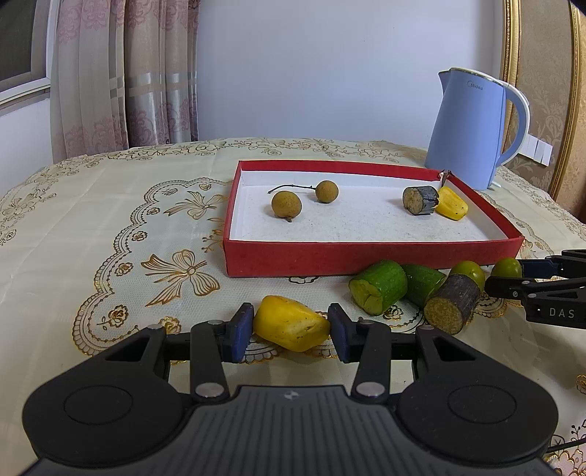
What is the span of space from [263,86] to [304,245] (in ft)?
3.61

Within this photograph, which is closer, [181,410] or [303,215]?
[181,410]

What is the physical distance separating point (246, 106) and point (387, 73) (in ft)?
2.06

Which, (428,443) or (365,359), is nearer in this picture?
(428,443)

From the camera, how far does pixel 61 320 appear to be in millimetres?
153

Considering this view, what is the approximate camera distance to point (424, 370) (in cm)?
7.0

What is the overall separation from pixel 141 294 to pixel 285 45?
1141mm

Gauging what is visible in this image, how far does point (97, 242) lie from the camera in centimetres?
23.8

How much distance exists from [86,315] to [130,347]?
13.2 cm

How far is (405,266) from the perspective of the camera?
0.664 feet

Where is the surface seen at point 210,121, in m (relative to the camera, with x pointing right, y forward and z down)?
(-0.385, 1.179, -0.583)

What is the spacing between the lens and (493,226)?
28.0 centimetres

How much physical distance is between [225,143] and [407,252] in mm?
447

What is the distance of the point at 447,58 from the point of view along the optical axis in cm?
75.5

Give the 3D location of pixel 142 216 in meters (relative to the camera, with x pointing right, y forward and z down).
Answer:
(-0.172, 0.284, -0.030)

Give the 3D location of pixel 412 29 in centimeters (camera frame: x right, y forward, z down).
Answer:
(46.8, 73.7, -82.7)

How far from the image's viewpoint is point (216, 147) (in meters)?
0.51

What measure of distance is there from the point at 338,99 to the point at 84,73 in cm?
94.9

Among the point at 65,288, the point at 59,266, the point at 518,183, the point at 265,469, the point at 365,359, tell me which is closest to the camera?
the point at 265,469

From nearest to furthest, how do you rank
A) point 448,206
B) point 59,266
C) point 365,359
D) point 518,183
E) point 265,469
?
point 265,469, point 365,359, point 59,266, point 448,206, point 518,183

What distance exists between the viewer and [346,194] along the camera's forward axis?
0.35 metres

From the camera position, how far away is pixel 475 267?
18.8 centimetres

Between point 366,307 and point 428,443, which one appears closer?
point 428,443
